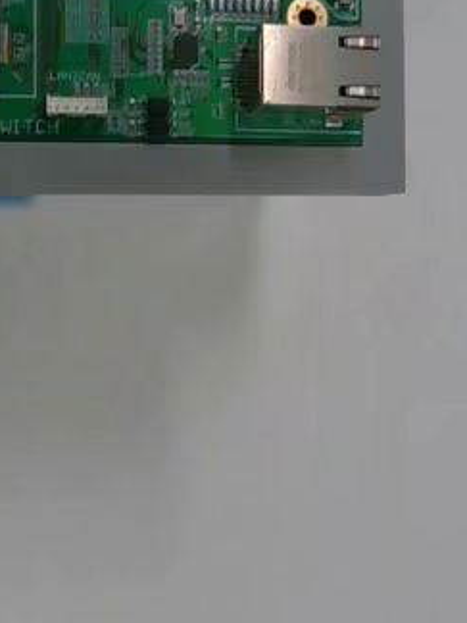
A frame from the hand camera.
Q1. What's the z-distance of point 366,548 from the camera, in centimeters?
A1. Approximately 32.6 cm

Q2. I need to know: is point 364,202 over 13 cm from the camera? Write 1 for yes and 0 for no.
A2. 1

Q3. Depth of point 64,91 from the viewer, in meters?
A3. Approximately 0.152 m

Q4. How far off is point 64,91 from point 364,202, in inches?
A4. Approximately 7.2 in

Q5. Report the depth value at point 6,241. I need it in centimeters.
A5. Approximately 28.9 cm

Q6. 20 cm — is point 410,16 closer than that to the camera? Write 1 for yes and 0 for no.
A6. 0

